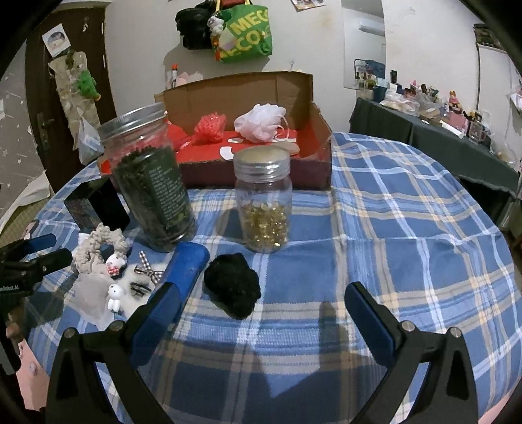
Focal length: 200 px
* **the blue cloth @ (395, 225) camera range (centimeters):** 17.8
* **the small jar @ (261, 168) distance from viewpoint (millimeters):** 123
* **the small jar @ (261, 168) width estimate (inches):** 1.6
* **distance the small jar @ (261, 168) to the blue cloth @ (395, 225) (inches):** 6.2
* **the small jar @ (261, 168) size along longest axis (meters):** 0.085
